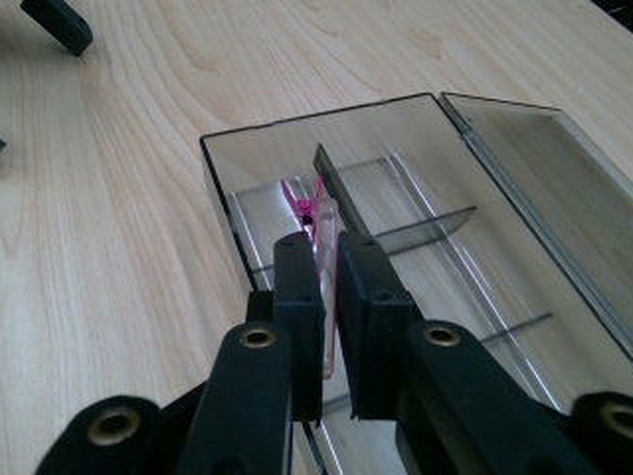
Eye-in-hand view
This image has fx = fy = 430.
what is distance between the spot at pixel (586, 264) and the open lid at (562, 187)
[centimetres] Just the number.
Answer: 5.3
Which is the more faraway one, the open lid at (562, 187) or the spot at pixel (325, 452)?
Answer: open lid at (562, 187)
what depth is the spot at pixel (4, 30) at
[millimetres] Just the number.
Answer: 270
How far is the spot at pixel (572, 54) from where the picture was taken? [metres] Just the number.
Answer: 0.352
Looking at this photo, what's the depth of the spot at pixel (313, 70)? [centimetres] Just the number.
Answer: 29.5
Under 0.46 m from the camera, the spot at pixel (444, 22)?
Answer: yes
